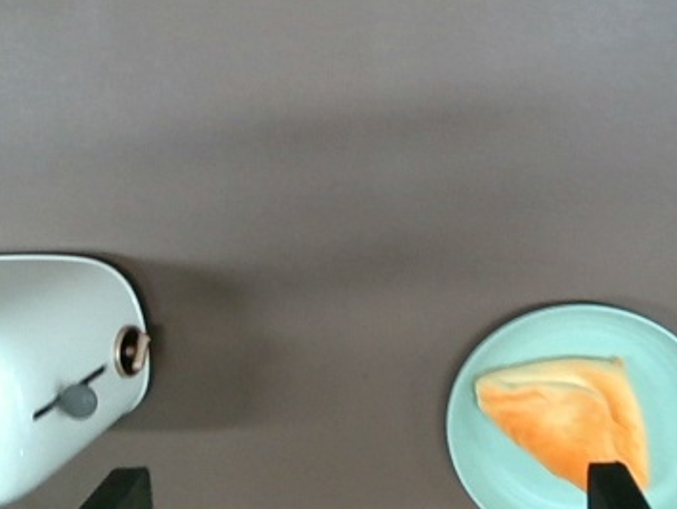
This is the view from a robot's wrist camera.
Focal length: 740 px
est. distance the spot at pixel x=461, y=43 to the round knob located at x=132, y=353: 33.5 cm.
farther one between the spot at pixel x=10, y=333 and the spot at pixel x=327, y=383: The spot at pixel x=327, y=383.
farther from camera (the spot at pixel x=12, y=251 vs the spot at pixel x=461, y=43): The spot at pixel x=12, y=251.
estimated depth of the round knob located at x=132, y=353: 58.1 cm.
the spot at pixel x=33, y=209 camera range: 62.1 cm.
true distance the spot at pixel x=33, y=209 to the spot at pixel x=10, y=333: 16.3 cm.
